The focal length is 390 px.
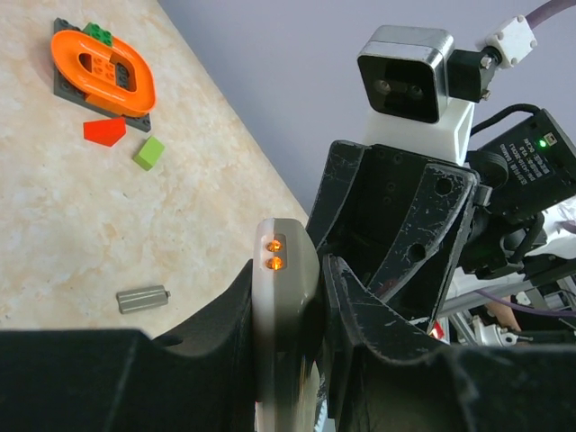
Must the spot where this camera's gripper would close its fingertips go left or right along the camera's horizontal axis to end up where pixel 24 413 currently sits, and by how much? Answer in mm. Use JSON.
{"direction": "left", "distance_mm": 24}

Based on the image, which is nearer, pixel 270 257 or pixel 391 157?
pixel 270 257

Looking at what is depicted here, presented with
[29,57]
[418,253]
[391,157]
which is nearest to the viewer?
[418,253]

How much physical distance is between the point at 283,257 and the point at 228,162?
60.3 cm

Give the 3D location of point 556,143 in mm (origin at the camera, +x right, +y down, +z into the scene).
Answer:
(156, -42, 220)

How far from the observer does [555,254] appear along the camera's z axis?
1.386 ft

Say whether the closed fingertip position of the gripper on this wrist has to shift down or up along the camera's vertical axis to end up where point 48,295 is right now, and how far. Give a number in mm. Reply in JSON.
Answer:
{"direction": "down", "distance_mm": 55}

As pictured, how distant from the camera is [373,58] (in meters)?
0.188

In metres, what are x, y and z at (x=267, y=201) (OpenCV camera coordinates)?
(-0.039, -0.028, 0.747)

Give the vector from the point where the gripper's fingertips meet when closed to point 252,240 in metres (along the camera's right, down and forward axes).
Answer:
(-0.063, 0.022, 0.503)

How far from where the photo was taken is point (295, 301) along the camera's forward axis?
0.349 feet

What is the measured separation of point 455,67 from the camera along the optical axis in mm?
181

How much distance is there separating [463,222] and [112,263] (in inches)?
14.77

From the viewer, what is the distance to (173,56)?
0.709m

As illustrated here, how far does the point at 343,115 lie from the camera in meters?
0.801

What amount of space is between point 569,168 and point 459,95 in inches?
3.46

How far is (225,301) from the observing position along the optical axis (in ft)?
0.339

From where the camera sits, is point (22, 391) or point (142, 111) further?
point (142, 111)

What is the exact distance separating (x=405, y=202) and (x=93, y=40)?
1.640ft

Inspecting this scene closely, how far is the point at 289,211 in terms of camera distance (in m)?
0.794

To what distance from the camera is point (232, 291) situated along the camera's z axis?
112 mm

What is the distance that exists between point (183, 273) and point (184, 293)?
0.028m

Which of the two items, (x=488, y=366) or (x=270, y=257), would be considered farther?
(x=270, y=257)

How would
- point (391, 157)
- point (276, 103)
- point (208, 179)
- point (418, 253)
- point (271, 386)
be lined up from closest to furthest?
point (271, 386)
point (418, 253)
point (391, 157)
point (208, 179)
point (276, 103)

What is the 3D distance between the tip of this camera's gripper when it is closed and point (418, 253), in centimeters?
6.4

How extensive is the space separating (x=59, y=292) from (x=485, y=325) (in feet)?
4.604

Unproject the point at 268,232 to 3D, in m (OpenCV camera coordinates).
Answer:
(-0.006, 0.005, 0.126)
